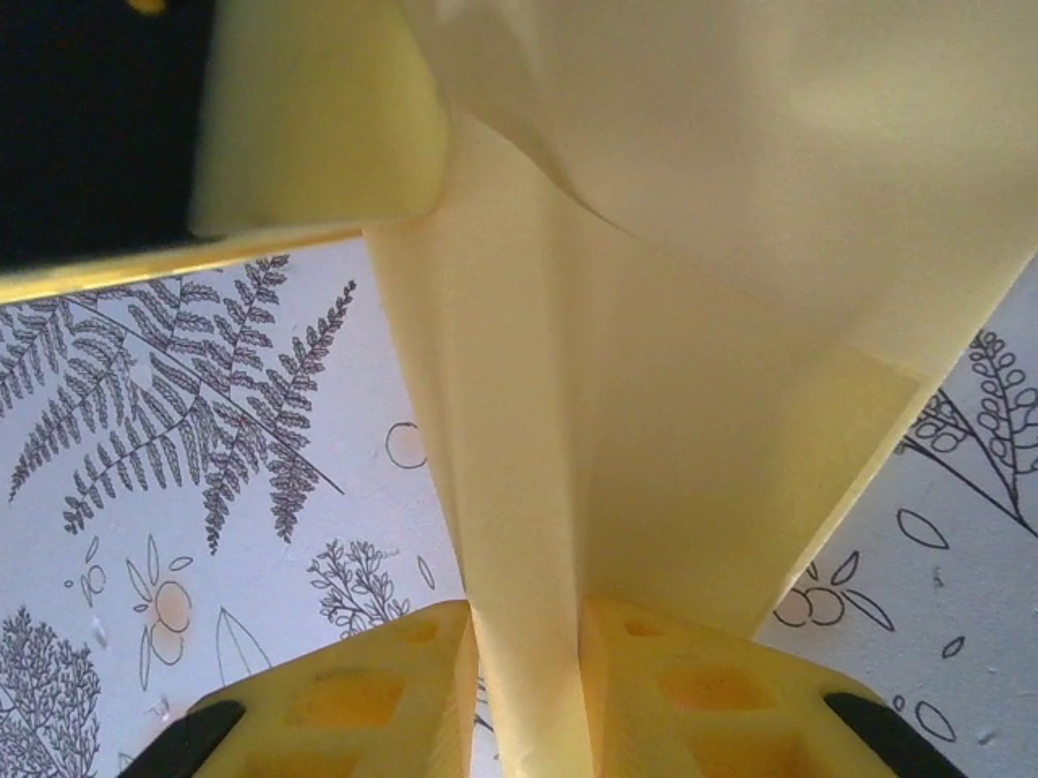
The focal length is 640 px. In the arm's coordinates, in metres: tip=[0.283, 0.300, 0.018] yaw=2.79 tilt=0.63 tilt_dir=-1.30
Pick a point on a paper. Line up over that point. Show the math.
Paper: pixel (698, 324)
Where the gripper would land: (541, 622)
Error right in the picture: about 0.025 m
Error up in the picture: about 0.043 m
Picture right, in the arm's axes = (cos(yaw), sin(yaw)) = (cos(2.79), sin(2.79)) = (-0.939, 0.344)
Picture up, in the arm's axes = (-sin(yaw), cos(yaw)) = (-0.344, -0.939)
Move = error right * picture right + error up * picture up = 0.025 * (-0.939, 0.344) + 0.043 * (-0.344, -0.939) = (-0.038, -0.032) m
New position = tip + move = (0.283, 0.300) + (-0.038, -0.032) = (0.245, 0.268) m
Length of the move = sqrt((-0.038)^2 + (-0.032)^2) = 0.050 m
Lined up to begin with (within 0.02 m)? 0.050 >= 0.02, so no
